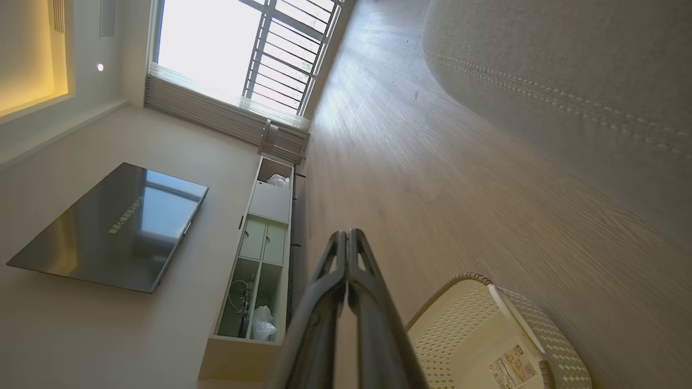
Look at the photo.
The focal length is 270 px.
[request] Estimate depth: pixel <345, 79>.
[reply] 2349 millimetres
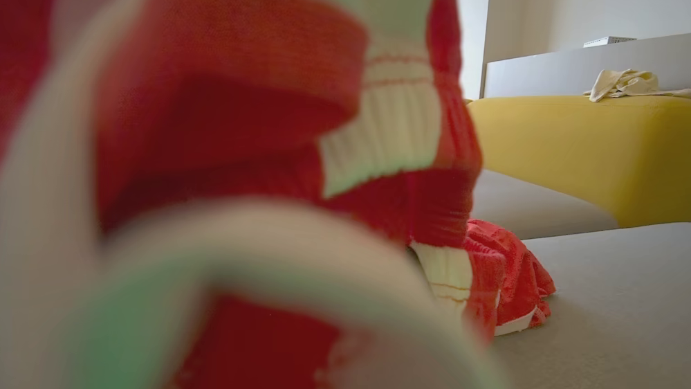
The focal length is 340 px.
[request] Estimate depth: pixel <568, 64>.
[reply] 1387 millimetres
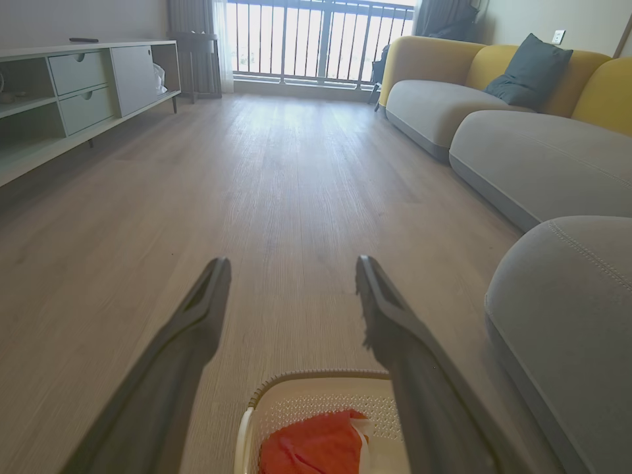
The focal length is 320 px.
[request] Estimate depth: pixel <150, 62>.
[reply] 1801 millimetres
